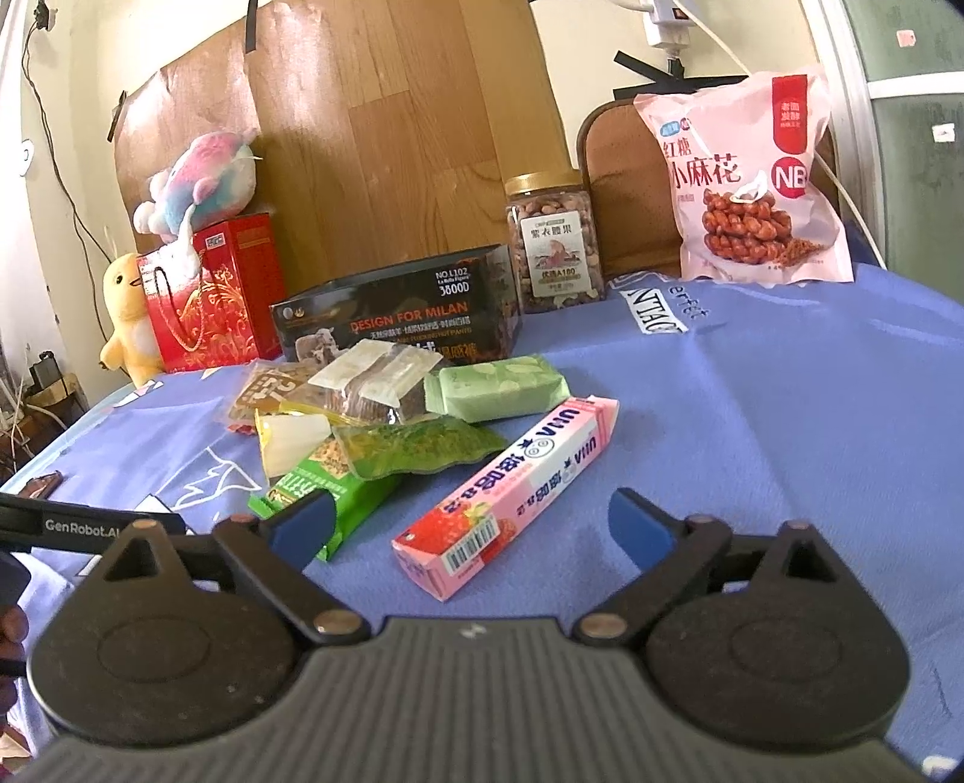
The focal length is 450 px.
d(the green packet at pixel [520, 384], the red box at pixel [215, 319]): 46.9 centimetres
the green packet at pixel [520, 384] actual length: 8.3 centimetres
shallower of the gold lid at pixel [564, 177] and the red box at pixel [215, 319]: The gold lid
